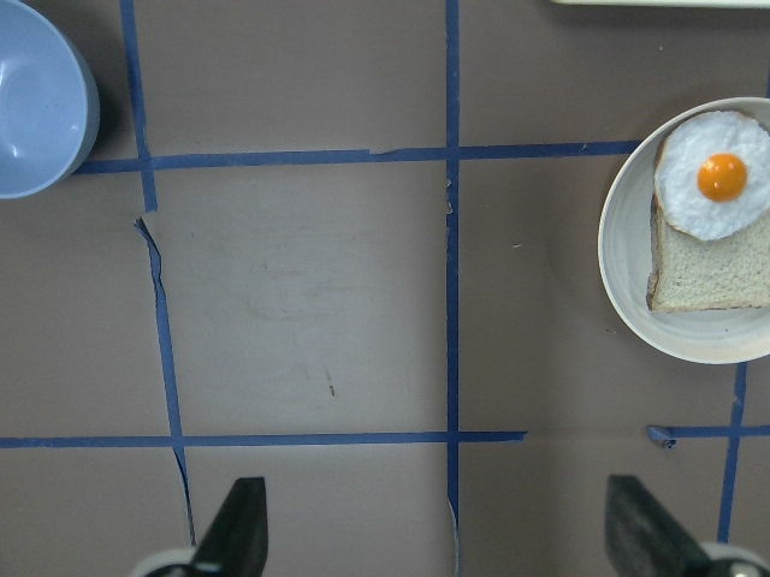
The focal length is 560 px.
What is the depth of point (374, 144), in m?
0.437
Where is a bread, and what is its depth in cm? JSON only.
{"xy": [699, 275], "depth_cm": 43.2}
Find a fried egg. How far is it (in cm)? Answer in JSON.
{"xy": [712, 171], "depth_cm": 40.1}
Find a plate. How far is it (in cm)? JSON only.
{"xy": [712, 337], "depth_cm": 45.3}
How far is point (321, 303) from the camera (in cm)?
46.5
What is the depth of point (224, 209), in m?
0.451
